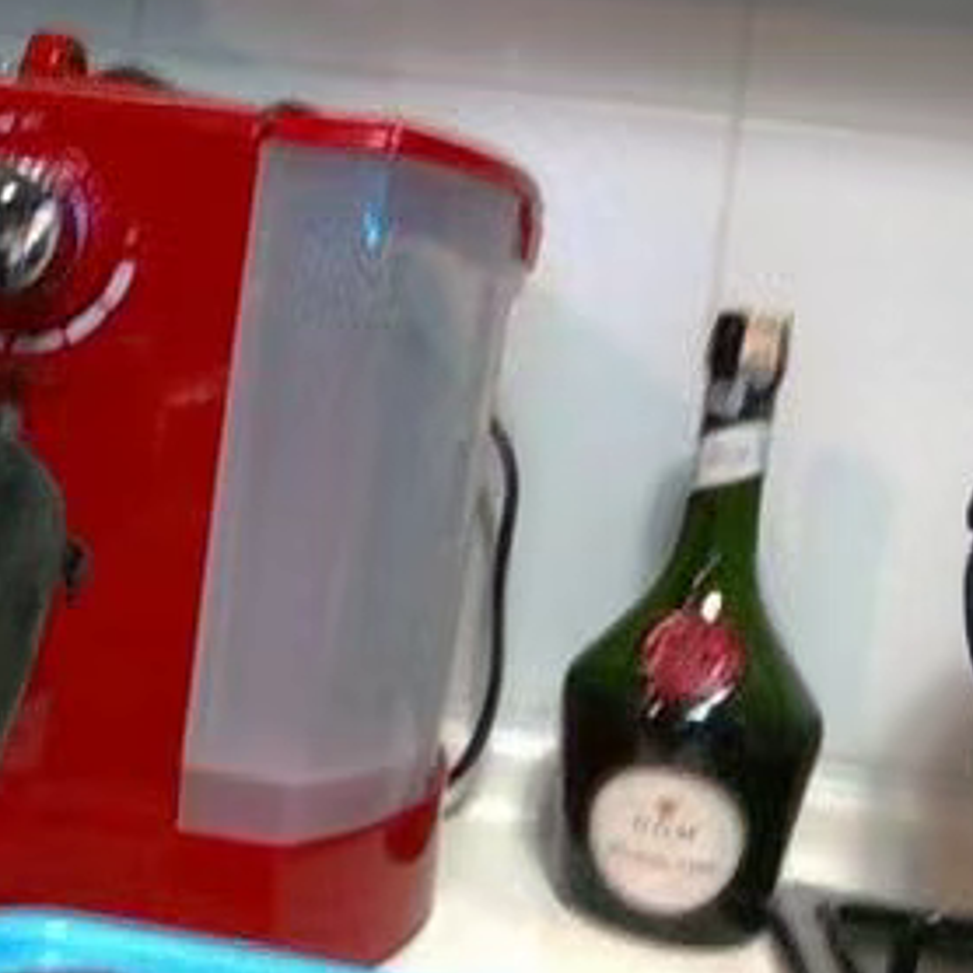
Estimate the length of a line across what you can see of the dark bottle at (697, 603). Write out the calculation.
Physical size ≈ 22.3 cm
Opposite edges: (681, 938), (711, 337)
Size in the image = √((711 - 681)² + (938 - 337)²) = 602 px
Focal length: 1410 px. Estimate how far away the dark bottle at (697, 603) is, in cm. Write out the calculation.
Depth = focal length · physical size / size in the image = 1410 · 22.3 / 602 = 52.2 cm
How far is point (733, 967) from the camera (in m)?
0.503
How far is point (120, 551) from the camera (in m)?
0.438
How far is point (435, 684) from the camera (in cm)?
48.8
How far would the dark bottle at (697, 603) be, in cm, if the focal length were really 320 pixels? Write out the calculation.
Depth = focal length · physical size / size in the image = 320 · 22.3 / 602 = 11.9 cm
